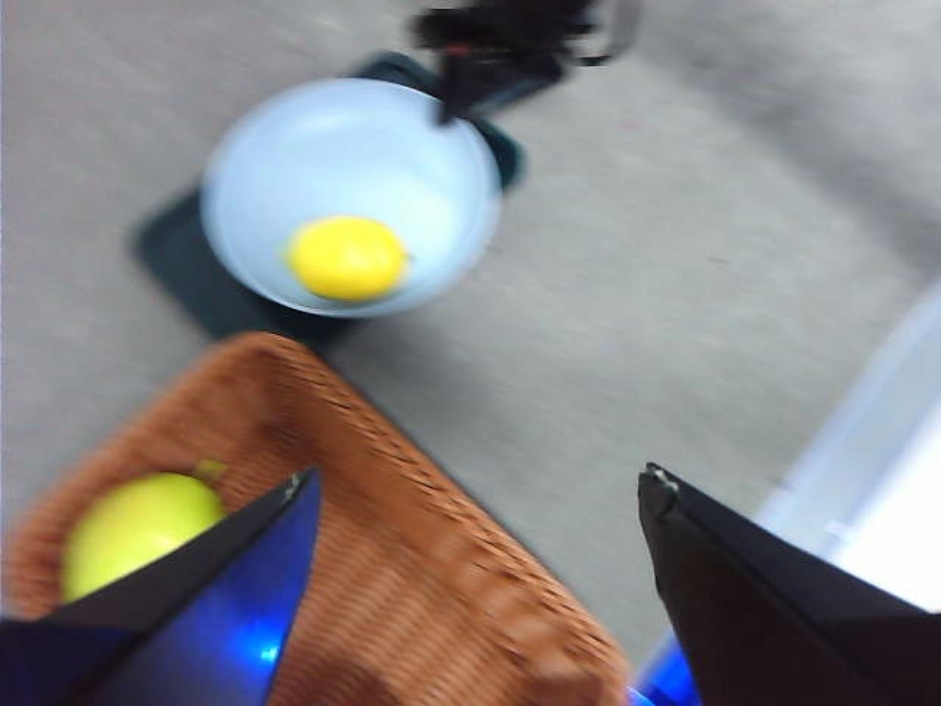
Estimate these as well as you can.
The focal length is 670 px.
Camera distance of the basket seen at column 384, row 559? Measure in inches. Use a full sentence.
The camera is separated from the basket seen at column 384, row 559 by 16.0 inches.
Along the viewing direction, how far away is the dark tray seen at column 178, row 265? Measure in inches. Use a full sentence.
The camera is separated from the dark tray seen at column 178, row 265 by 19.4 inches.
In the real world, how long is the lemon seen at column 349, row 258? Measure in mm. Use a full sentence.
The span of the lemon seen at column 349, row 258 along its longest direction is 83 millimeters.
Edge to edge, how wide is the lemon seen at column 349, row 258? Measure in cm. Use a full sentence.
Width-wise, the lemon seen at column 349, row 258 comes in at 5.5 centimeters.
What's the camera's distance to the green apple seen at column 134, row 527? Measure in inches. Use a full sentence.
The range from the camera to the green apple seen at column 134, row 527 is 13.3 inches.
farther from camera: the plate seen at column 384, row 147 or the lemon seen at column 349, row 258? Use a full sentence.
As for the plate seen at column 384, row 147 and the lemon seen at column 349, row 258, the farther away is the plate.
